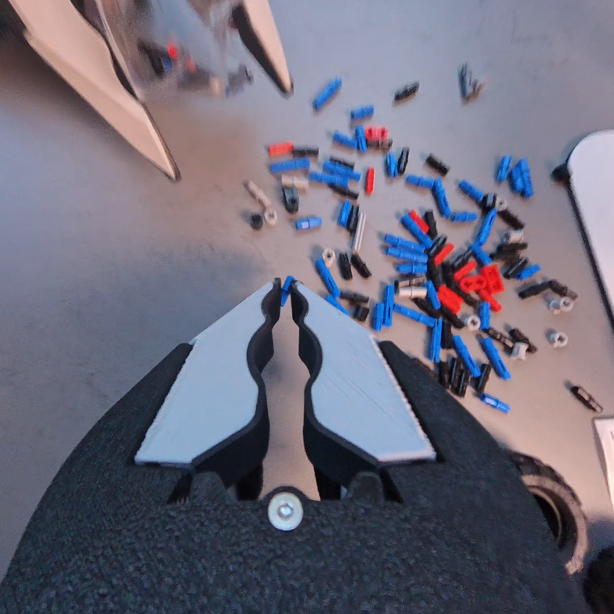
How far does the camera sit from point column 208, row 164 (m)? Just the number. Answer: 0.188
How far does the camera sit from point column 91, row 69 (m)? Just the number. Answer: 0.118
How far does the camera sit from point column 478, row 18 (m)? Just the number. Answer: 0.229
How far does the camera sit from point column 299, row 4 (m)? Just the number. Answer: 0.217
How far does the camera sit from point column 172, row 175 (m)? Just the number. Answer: 0.143
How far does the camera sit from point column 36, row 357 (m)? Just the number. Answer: 0.156
